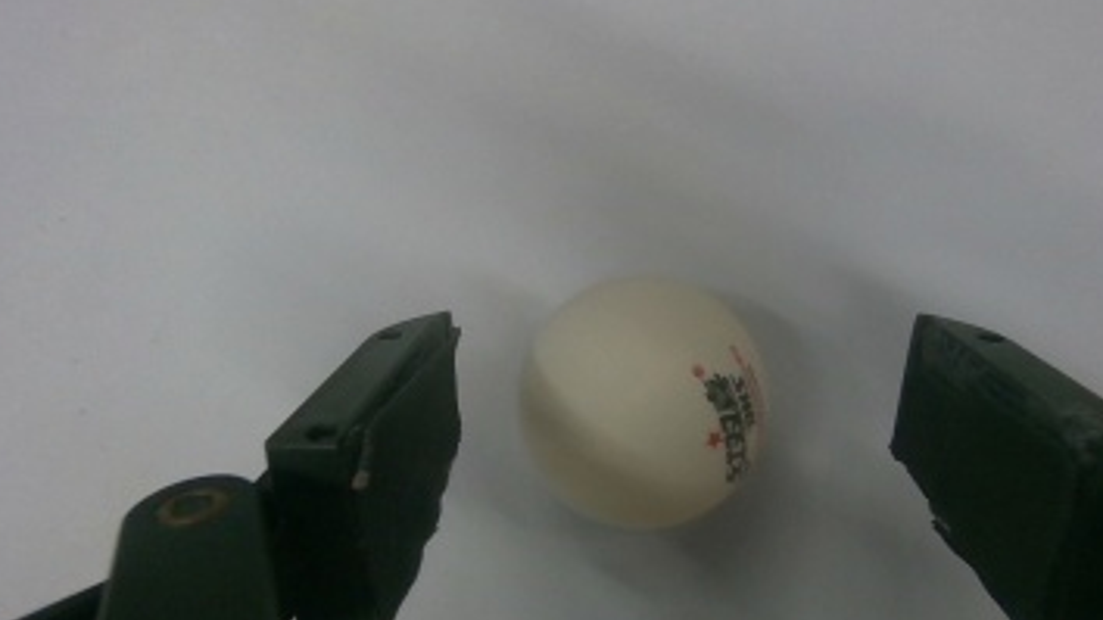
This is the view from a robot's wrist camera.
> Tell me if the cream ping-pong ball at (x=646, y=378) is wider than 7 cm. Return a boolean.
False
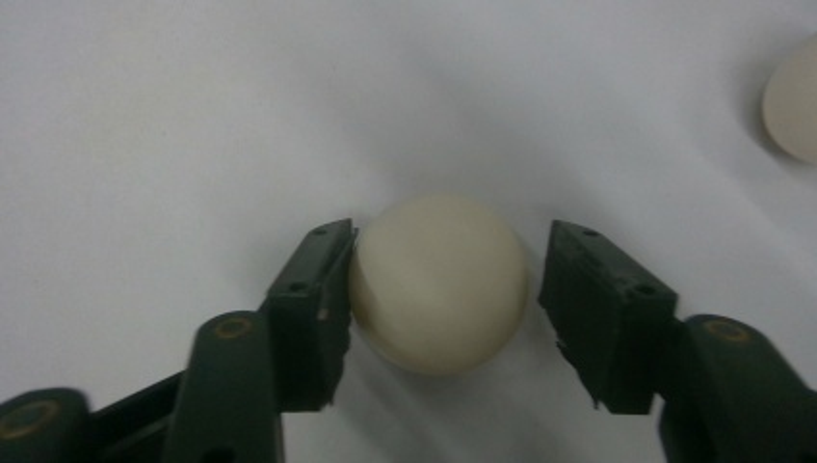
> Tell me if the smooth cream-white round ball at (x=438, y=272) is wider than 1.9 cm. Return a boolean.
True
